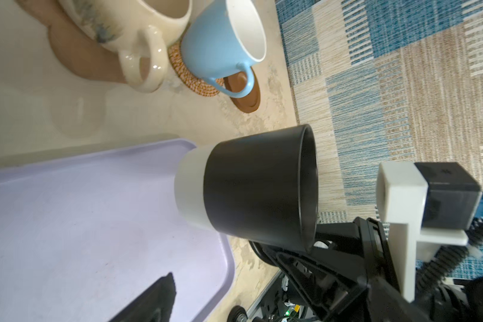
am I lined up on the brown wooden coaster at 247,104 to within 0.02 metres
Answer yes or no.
no

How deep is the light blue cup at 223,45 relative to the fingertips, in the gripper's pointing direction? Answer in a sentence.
To be level with the light blue cup at 223,45, the gripper must still advance 0.231 metres.

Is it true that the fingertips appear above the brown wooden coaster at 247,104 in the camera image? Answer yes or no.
No.

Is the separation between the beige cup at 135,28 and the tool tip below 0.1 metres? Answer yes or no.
no

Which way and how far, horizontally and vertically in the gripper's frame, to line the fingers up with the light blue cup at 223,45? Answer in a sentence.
To center the light blue cup at 223,45 on the tool axis, the gripper moves 0.056 metres to the left and 0.108 metres up.

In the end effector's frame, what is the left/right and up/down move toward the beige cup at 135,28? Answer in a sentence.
Aligning the claw with the beige cup at 135,28 in the gripper's own frame takes 0.111 metres to the left and 0.114 metres up.

